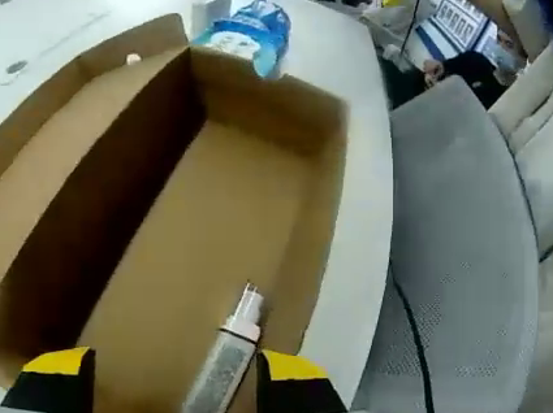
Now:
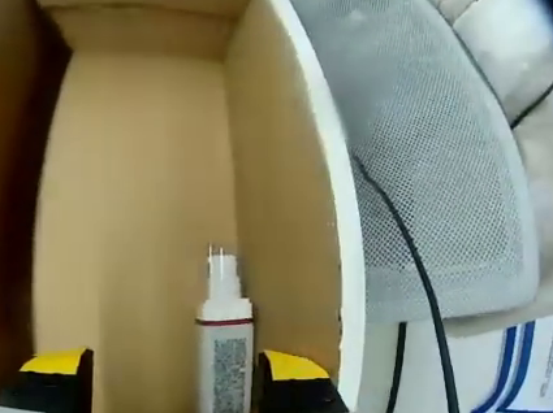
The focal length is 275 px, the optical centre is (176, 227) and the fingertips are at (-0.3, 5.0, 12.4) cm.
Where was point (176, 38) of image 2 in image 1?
[284, 133]
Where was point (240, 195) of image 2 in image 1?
[284, 258]
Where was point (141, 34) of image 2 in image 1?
[258, 122]
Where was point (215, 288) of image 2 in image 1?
[240, 311]
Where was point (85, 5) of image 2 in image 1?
[224, 87]
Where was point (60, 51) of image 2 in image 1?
[198, 112]
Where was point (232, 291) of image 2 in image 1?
[250, 318]
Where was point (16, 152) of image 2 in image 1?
[144, 176]
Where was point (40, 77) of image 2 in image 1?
[178, 128]
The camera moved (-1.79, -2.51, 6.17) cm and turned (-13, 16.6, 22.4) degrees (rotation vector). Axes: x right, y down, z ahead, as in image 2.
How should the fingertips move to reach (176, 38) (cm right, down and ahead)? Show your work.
Same point in image 1: (284, 133)
Lens distortion: too large to triangulate
Depth by eye ~ 17.4 cm
Right of the camera ~ 0.0 cm
Down from the camera ~ -14.5 cm
Offset = (right, down, depth) - fingertips = (0.0, -14.5, 17.4) - (-0.3, 5.0, 12.4) = (0.3, -19.5, 5.0) cm
Between the fingers? no
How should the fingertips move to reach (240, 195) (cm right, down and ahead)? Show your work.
Same point in image 1: (284, 258)
Lens distortion: too large to triangulate
Depth by eye ~ 16.7 cm
Right of the camera = (x - centre x) * depth / focal length = (240 - 176) * 16.7 / 275 = 3.9 cm
Down from the camera = (y - centre y) * depth / focal length = (195 - 227) * 16.7 / 275 = -1.9 cm
Offset = (right, down, depth) - fingertips = (3.9, -1.9, 16.7) - (-0.3, 5.0, 12.4) = (4.2, -6.9, 4.3) cm
Between the fingers? no
